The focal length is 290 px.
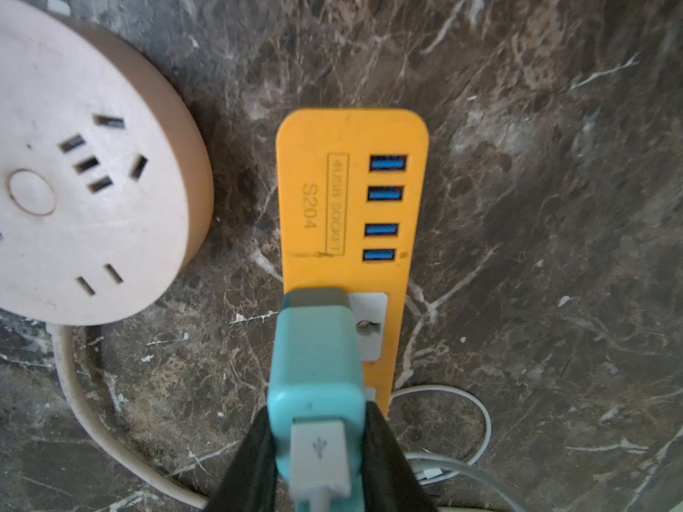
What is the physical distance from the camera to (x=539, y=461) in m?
0.236

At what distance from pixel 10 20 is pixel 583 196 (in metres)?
0.214

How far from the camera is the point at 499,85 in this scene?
117mm

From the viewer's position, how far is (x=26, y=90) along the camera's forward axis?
0.073 m

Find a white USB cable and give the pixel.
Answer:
[318,452]

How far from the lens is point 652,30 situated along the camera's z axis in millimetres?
116

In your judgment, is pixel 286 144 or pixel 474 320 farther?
pixel 474 320

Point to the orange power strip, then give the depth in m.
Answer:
[353,199], 0.098 m

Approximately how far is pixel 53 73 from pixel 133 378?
0.148 meters

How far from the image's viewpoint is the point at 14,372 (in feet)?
0.481

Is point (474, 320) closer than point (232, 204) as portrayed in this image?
No

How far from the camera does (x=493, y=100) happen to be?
11.9 cm

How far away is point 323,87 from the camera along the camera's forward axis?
10.9cm

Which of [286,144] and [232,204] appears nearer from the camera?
[286,144]

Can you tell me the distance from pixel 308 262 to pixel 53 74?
0.090 meters

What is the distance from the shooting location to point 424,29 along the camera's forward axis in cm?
10.5

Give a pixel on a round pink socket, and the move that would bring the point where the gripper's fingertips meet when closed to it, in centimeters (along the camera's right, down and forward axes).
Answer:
(43, 177), offset (-8.7, -7.3, -1.1)

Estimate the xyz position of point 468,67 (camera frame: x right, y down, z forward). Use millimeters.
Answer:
(48, -67, 112)

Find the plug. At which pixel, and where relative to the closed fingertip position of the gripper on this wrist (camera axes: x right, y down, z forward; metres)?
[316, 354], offset (0.001, -0.024, -0.014)

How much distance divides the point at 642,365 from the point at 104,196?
0.303 metres

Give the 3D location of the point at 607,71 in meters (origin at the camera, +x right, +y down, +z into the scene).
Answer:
(0.104, -0.068, 0.120)
